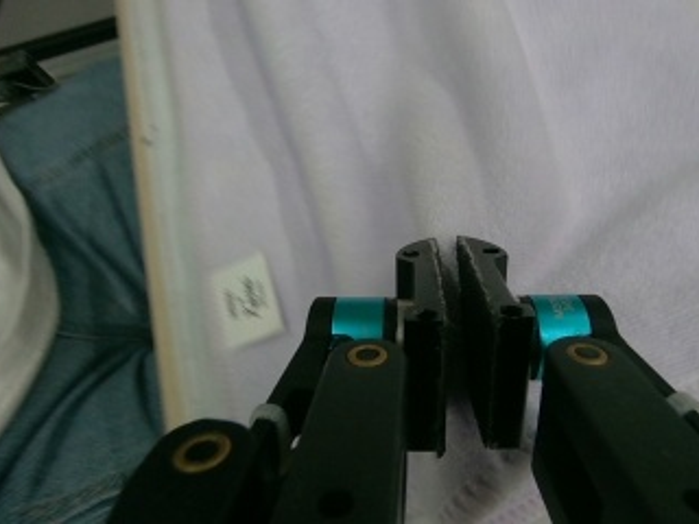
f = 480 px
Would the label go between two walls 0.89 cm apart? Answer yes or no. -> no
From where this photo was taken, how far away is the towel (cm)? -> 16.8 cm
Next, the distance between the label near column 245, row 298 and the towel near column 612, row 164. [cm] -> 13.6 cm
